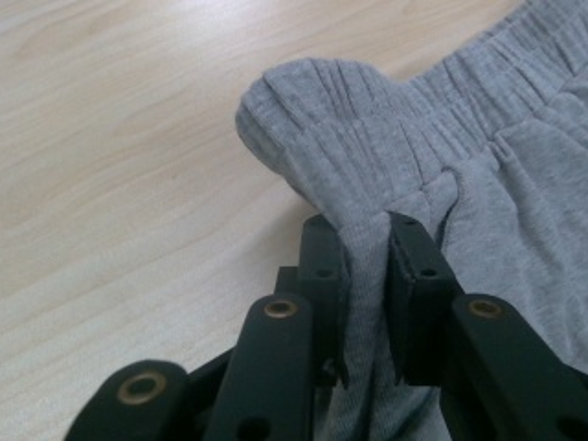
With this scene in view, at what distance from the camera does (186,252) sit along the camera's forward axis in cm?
16.4

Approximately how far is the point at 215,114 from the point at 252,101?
7.1 centimetres

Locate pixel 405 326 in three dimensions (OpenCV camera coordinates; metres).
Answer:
(0.023, 0.022, 0.080)

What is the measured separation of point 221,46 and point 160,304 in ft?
0.426

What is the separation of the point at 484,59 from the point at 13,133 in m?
0.226

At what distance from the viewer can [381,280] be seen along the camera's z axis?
95 mm

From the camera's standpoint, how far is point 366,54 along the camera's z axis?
20.7cm

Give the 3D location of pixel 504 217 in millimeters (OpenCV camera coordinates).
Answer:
(94, -1, 171)

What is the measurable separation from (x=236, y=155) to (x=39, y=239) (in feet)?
0.279

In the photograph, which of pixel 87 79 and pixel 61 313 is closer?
pixel 61 313

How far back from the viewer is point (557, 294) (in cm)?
16.0

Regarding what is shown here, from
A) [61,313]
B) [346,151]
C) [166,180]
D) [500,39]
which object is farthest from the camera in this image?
[500,39]

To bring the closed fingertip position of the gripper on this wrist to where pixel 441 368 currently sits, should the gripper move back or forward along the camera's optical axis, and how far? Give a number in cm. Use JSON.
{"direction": "back", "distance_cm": 3.4}

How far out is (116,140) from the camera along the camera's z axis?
0.181 meters

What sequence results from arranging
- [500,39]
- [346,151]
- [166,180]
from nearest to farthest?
[346,151], [166,180], [500,39]

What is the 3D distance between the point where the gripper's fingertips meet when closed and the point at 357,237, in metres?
0.015

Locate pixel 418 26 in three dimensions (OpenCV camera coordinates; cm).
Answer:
(6.9, -10.7, 21.6)

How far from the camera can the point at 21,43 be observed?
19.9 centimetres

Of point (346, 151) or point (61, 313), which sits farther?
point (61, 313)

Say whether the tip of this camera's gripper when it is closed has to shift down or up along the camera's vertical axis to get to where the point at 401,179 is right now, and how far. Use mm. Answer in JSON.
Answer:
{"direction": "up", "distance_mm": 24}

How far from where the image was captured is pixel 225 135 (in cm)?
18.5

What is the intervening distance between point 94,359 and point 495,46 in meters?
0.235

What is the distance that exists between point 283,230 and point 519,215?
10.7 cm

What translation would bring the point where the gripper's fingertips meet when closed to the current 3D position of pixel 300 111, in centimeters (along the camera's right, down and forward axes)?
(-1.5, -4.2, 1.4)

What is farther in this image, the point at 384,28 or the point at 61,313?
the point at 384,28

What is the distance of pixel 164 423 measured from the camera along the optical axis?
5.2cm

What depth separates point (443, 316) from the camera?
0.077m
